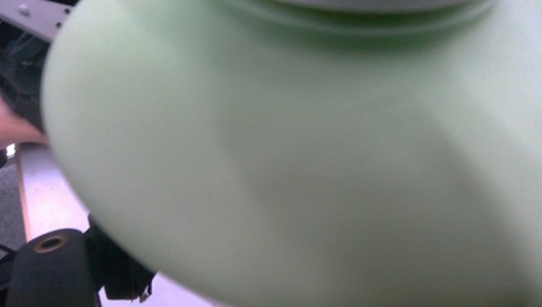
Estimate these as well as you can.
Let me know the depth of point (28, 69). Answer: ~8.5 inches
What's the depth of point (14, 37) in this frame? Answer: ~8.1 inches
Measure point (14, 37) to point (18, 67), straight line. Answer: ~0.8 inches
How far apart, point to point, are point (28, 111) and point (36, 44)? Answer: ~2.3 inches
